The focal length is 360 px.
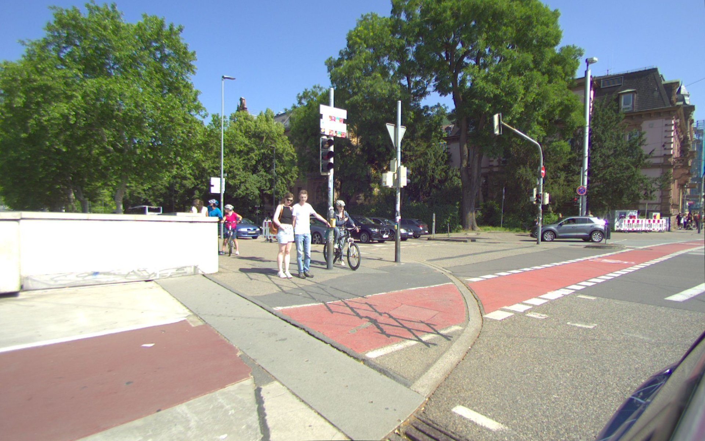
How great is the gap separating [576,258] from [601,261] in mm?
760

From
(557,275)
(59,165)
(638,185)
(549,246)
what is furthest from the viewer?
(59,165)

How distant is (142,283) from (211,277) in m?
1.13

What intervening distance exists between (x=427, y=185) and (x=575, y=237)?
70.6 feet

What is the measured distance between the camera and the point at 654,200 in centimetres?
3167

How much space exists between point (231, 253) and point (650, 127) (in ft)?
122

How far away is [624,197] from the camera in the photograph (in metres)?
28.1

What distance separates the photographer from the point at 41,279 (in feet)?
18.1

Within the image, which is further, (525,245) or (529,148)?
(529,148)

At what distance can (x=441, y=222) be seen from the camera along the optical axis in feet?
98.2

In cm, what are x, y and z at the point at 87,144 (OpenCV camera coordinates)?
(-2382, -627, 3341)

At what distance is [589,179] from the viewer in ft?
98.1

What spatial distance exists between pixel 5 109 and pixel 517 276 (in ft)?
106

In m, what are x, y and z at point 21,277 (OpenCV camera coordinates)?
(-4.61, 0.83, 5.15)

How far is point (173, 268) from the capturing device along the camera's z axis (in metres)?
6.73

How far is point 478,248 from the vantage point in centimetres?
1671

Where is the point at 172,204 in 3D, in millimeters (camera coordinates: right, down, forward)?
(-31937, -2106, 66328)

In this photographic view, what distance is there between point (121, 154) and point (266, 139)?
78.4 ft

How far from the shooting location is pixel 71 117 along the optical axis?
2198 cm

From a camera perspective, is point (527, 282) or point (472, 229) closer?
point (527, 282)

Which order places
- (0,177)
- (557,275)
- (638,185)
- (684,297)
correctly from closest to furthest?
(684,297) < (557,275) < (638,185) < (0,177)

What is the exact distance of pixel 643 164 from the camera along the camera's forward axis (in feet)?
88.4
